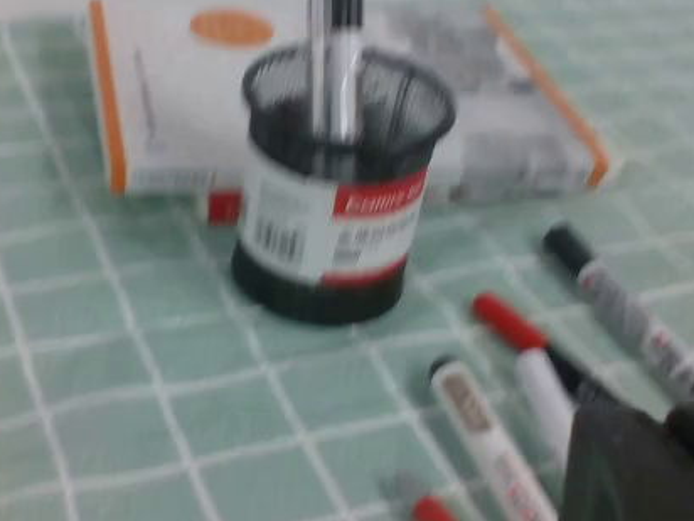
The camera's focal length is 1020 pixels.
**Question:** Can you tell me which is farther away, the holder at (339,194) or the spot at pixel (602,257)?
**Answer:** The spot at pixel (602,257).

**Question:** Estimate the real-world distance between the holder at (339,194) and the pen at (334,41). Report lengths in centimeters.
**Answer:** 7 cm.

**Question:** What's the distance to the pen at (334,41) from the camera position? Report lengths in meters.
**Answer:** 0.43 m.

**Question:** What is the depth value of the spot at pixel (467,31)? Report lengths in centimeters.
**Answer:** 66 cm.

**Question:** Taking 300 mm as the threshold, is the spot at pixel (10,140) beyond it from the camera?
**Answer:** Yes.

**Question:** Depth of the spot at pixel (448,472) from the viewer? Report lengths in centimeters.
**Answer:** 40 cm.

